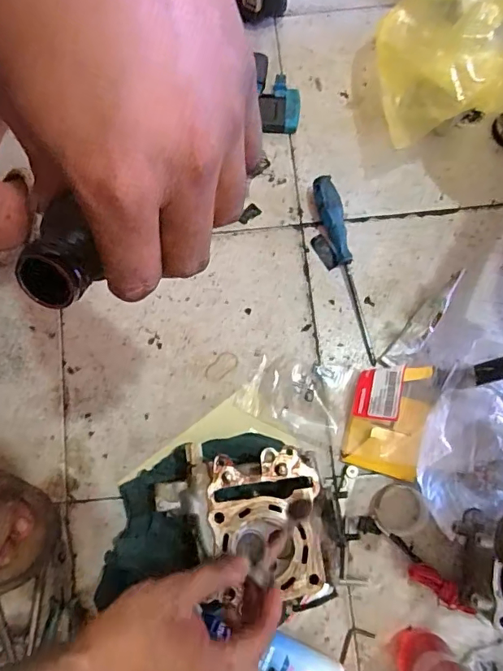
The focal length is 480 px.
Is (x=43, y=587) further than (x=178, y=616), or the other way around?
(x=43, y=587)

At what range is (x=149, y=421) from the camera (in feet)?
1.77

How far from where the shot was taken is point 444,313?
0.56 meters

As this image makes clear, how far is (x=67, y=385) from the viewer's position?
54.3 centimetres

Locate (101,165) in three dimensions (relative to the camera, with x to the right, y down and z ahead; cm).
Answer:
(-4.0, -4.5, 12.4)

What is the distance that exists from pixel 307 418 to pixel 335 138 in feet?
1.16

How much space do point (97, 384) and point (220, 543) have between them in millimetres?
241

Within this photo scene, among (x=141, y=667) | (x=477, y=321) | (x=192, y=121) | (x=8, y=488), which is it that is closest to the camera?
(x=192, y=121)

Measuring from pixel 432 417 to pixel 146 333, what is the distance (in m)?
0.33

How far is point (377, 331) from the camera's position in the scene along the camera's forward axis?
0.56 m

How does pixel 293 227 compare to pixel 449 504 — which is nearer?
pixel 449 504

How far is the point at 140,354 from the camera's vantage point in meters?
0.55

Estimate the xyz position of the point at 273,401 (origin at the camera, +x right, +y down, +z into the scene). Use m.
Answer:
(0.024, 0.074, 0.533)

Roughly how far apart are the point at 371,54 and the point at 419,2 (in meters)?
0.07

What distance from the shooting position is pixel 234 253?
568 mm

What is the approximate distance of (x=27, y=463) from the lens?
0.53 m

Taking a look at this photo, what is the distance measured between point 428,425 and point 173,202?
43.3 centimetres

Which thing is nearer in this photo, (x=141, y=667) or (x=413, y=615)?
(x=141, y=667)

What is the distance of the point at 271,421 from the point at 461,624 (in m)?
0.29

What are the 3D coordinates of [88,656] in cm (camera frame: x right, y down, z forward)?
(-10.8, 21.2, 31.0)

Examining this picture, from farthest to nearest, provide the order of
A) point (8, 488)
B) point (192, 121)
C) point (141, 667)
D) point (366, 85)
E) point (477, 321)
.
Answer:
point (366, 85) → point (477, 321) → point (8, 488) → point (141, 667) → point (192, 121)

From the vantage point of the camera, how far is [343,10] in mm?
650

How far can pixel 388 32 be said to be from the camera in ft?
1.88
